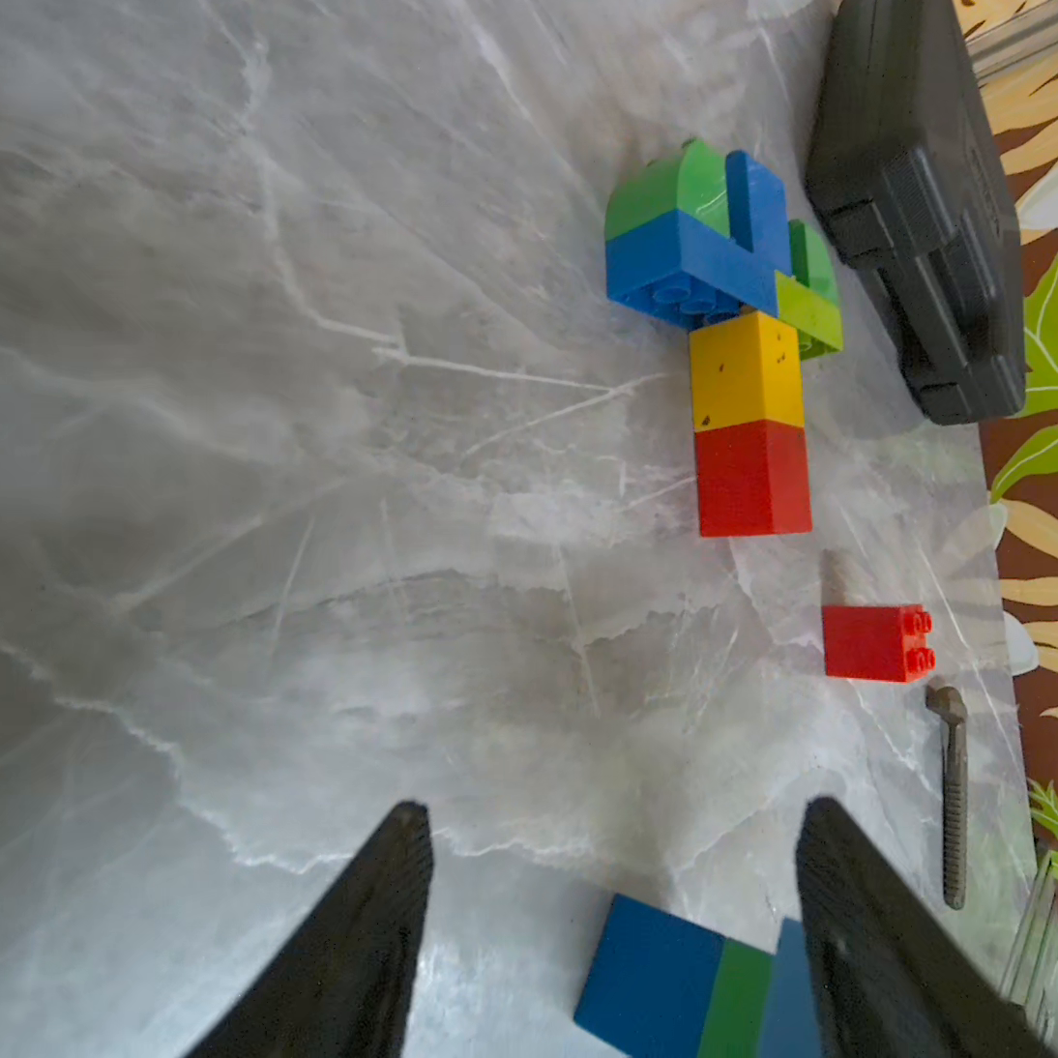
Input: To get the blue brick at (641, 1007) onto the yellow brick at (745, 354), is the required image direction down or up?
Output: Up
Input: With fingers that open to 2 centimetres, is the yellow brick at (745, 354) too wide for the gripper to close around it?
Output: Yes
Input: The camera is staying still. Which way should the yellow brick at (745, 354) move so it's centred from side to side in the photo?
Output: Left
